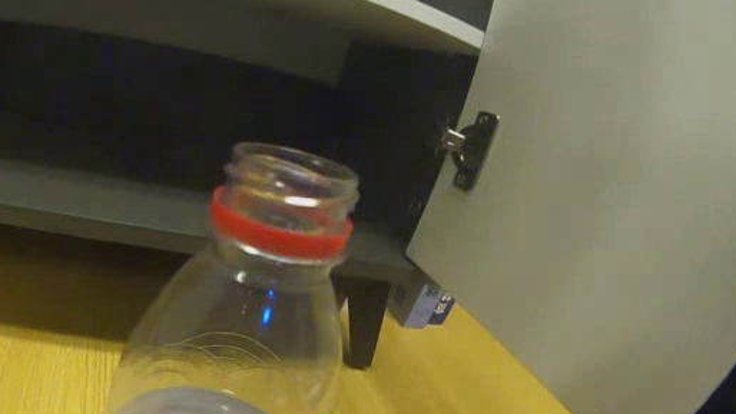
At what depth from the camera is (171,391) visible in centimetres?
9.3

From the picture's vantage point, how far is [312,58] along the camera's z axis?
49.5 cm

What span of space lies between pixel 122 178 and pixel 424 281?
24.1 centimetres

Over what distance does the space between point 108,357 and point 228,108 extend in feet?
1.08

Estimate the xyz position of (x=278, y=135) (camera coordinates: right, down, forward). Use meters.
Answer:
(-0.100, -0.093, 0.512)

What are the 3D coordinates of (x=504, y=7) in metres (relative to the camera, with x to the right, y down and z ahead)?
(0.109, -0.154, 0.291)

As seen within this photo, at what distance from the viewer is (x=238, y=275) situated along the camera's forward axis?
9.8 cm

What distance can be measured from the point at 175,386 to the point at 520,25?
0.30 meters

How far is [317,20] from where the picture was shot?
40.4cm

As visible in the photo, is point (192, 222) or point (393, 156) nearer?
point (192, 222)

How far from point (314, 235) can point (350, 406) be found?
297 millimetres

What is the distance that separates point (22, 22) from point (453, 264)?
47.7 cm

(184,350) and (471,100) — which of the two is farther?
(471,100)

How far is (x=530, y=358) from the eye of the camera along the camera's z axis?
9.20 inches

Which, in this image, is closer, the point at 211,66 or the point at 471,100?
the point at 471,100

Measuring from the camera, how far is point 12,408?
179mm

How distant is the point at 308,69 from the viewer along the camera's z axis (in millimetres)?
499

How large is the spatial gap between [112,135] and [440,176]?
30.2 centimetres

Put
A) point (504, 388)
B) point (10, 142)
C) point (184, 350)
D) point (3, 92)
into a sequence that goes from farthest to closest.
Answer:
point (504, 388)
point (3, 92)
point (10, 142)
point (184, 350)

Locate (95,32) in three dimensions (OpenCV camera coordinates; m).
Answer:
(-0.264, -0.214, 0.380)

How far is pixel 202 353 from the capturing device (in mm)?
94

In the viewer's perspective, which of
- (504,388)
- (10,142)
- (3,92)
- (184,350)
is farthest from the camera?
(504,388)

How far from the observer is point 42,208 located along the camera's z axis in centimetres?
22.0
